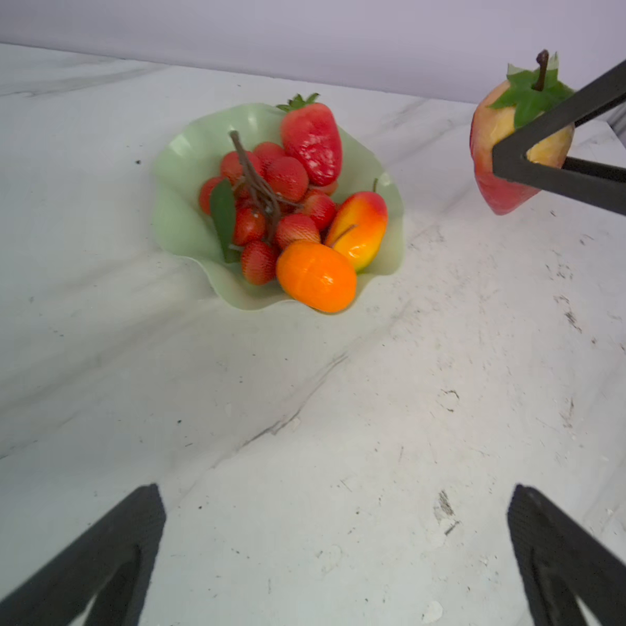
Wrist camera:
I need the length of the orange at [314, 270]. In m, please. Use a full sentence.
The longest side of the orange at [314, 270] is approximately 0.063 m.
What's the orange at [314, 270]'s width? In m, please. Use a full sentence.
The width across the orange at [314, 270] works out to 0.043 m.
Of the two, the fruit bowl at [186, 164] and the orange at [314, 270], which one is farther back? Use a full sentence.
Seen from the camera, of the fruit bowl at [186, 164] and the orange at [314, 270] the further one is the fruit bowl.
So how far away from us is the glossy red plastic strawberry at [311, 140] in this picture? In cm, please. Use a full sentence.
The glossy red plastic strawberry at [311, 140] has a depth from the camera of 32.8 cm.
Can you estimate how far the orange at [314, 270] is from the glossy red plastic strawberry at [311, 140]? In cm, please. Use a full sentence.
Going straight from the glossy red plastic strawberry at [311, 140] to the orange at [314, 270] covers 14.1 cm.
